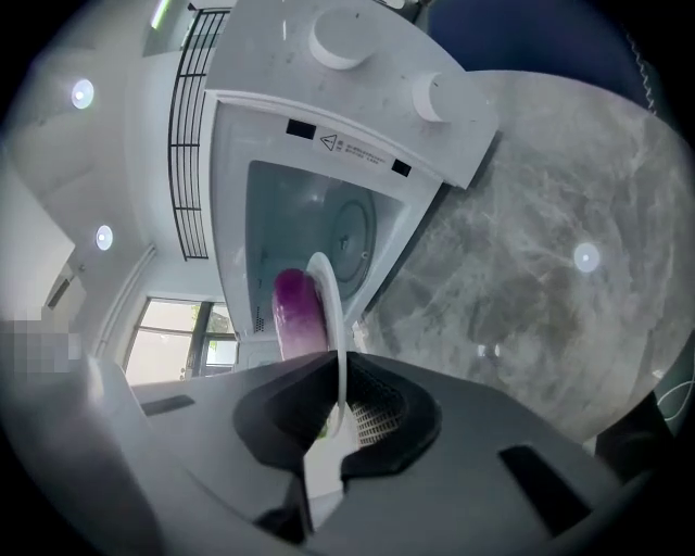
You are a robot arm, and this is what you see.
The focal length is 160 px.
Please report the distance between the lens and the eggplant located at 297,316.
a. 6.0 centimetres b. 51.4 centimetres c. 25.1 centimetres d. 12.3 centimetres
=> d
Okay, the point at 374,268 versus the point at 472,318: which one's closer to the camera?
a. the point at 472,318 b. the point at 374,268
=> a
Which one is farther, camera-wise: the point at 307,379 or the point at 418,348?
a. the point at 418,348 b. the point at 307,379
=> a
